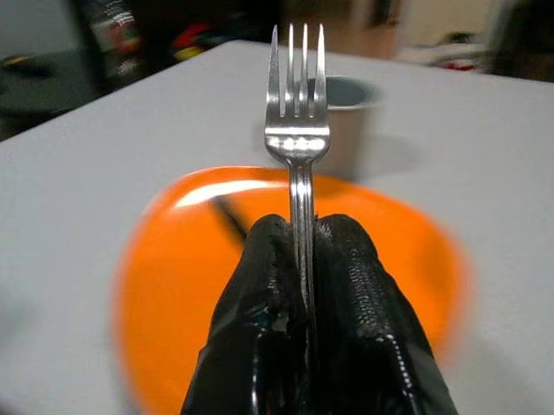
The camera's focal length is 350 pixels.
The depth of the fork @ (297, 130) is 121 mm.
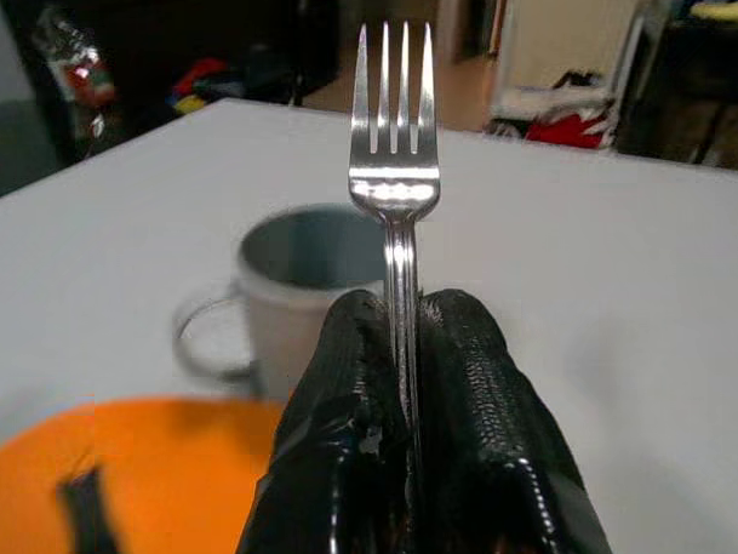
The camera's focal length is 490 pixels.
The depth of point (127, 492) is 216 mm.
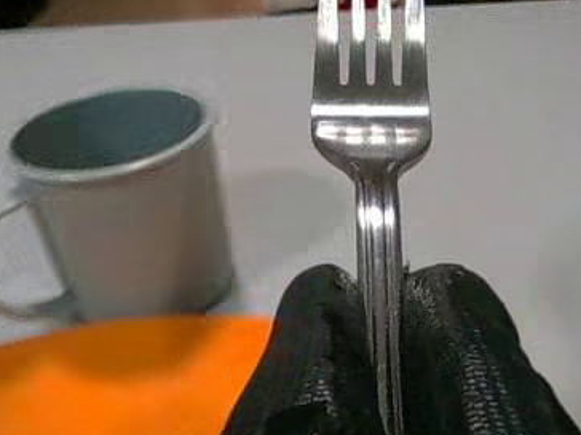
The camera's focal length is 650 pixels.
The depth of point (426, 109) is 120 mm.
